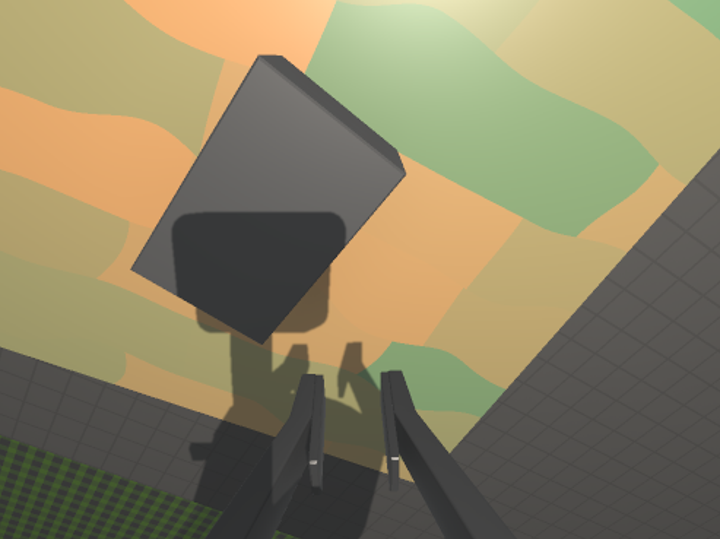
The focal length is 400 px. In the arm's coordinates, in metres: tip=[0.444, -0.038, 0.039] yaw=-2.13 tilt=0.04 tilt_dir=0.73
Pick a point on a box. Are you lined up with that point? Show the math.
Box: pixel (269, 200)
Spot straight below the gripper: (355, 280)
Gap right in the image: about -0.027 m
Gap up in the image: about 0.054 m
Image right, in the arm's axes = (cos(yaw), sin(yaw)) = (cos(-2.13), sin(-2.13)) = (-0.531, -0.848)
Image up, in the arm's axes = (-sin(yaw), cos(yaw)) = (0.848, -0.531)
Move = gap right * image right + gap up * image up = -0.027 * (-0.531, -0.848) + 0.054 * (0.848, -0.531) = (0.060, -0.006) m
Target = tip + move = (0.444, -0.038) + (0.060, -0.006) = (0.504, -0.044) m
Distance to move = sqrt(0.060^2 + (-0.006)^2) = 0.060 m
Lined up (within 0.02 m)? 0.060 >= 0.02, so no
